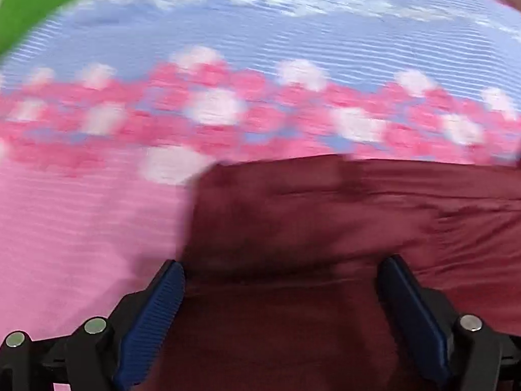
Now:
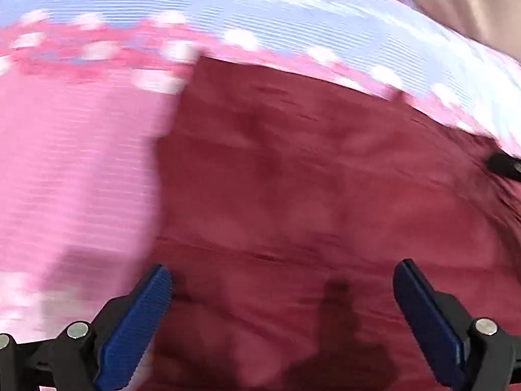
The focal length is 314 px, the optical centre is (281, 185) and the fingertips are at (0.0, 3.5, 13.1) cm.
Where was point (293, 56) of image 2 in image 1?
[376, 90]
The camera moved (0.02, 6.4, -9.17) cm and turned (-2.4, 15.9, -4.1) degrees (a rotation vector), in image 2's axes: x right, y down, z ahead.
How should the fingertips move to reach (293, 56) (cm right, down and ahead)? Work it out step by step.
Same point in image 1: (376, 90)
Lens distortion: too large to triangulate
Depth ≈ 33.2 cm
Right of the camera ≈ 1.4 cm
Down from the camera ≈ -14.4 cm
From the fingertips = (right, down, depth) - fingertips = (1.4, -14.4, 33.2) - (0.0, 3.5, 13.1) = (1.4, -17.9, 20.1) cm
Would closing now pinch that exact spot? no
